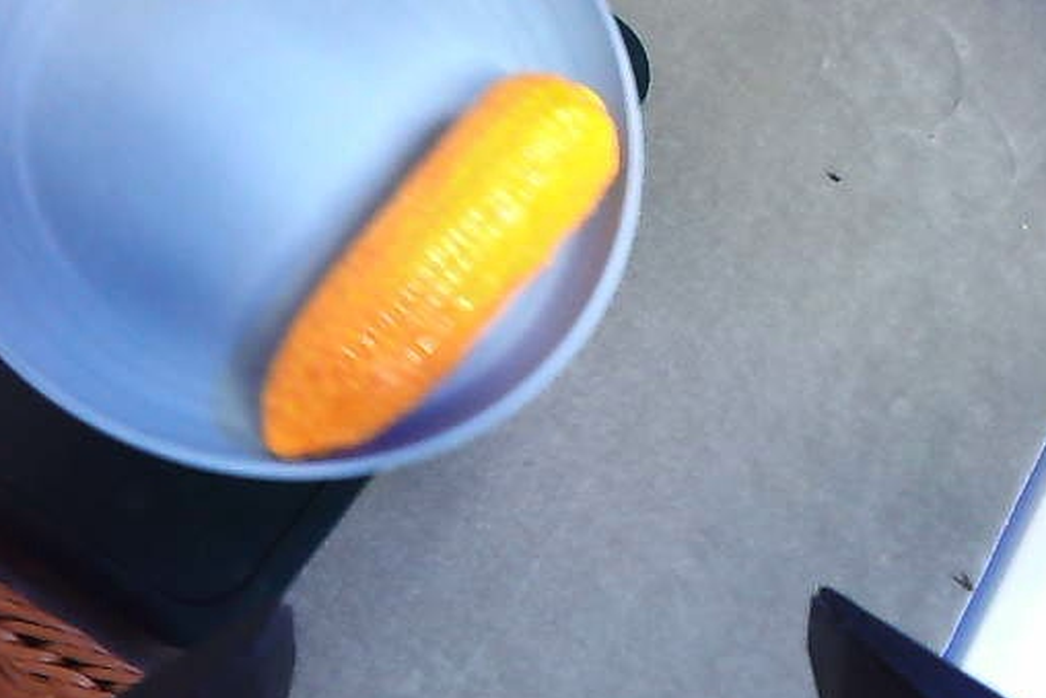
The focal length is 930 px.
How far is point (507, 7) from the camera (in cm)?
29.7
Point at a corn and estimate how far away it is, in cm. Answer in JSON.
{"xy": [478, 219], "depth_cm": 25.9}
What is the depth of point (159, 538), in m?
0.289
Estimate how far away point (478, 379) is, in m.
0.281
